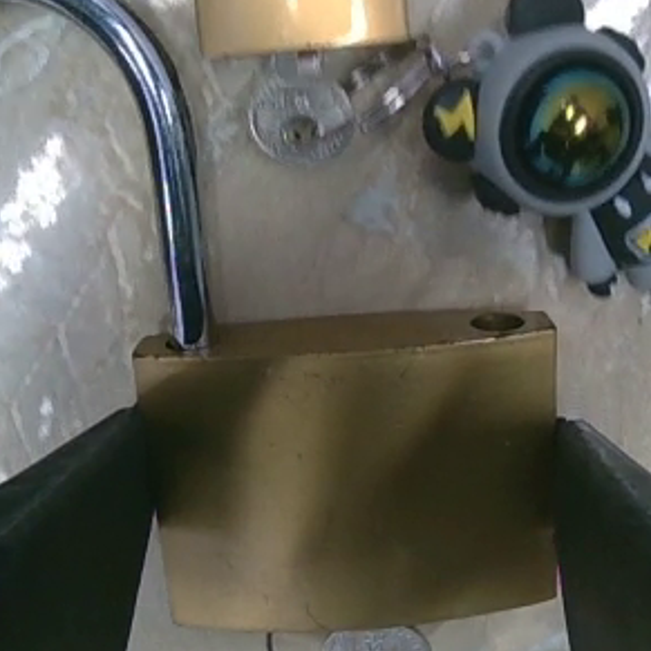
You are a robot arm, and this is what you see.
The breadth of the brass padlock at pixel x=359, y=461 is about 2.4 inches.
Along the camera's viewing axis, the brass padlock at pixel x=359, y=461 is 5.4 inches out.
